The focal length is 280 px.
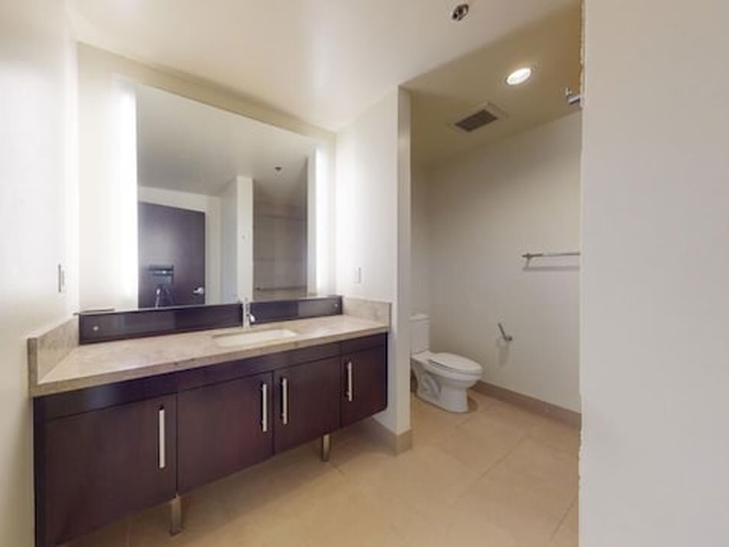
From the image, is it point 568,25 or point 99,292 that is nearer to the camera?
point 99,292

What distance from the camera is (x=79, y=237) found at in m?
1.17

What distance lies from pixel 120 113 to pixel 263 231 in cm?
101

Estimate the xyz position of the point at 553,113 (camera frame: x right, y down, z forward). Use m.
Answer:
(1.35, -1.20, 2.34)

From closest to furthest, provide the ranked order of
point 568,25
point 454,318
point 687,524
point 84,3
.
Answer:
point 687,524, point 84,3, point 568,25, point 454,318

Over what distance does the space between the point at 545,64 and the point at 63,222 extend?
2591mm

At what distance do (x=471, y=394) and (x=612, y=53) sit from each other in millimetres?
2674

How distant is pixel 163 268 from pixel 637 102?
6.26 feet

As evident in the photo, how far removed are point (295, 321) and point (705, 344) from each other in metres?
1.74

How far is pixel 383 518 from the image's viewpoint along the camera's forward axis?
134cm

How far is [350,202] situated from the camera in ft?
7.02

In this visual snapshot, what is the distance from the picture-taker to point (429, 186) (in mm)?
3192

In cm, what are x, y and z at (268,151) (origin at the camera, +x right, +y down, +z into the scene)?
(-73, -88, 191)

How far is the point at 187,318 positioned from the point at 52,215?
80 centimetres

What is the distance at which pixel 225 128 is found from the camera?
5.47 feet

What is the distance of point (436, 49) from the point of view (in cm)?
154

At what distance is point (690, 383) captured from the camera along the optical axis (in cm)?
57

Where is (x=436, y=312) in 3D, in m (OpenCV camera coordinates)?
(0.69, 0.41, 3.14)

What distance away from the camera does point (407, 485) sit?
1569 millimetres

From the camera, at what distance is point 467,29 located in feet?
4.74

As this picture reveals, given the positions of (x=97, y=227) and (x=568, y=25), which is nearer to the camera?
(x=97, y=227)

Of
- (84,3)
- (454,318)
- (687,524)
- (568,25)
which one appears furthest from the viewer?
(454,318)
